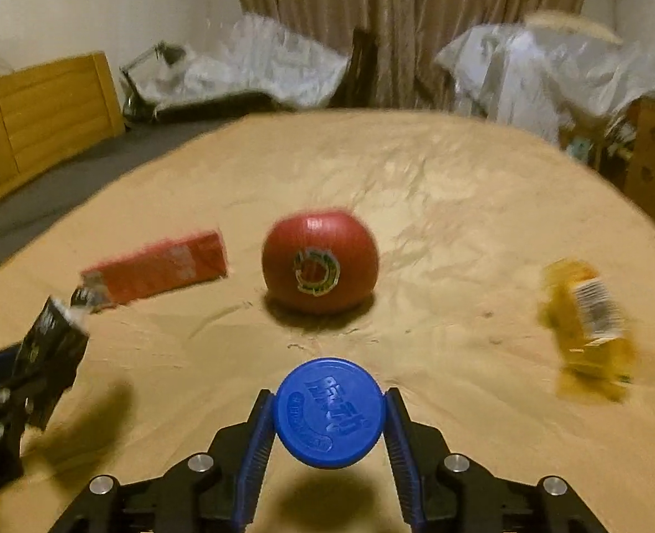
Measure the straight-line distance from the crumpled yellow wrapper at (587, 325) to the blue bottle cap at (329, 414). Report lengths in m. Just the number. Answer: 0.168
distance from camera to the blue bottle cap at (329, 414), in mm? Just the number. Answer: 99
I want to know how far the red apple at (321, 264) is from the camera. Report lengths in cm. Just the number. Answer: 18.6
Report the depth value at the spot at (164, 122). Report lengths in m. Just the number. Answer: 1.393
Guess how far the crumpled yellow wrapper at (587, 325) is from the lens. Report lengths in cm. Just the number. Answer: 15.9
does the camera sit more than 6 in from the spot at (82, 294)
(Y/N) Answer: Y.
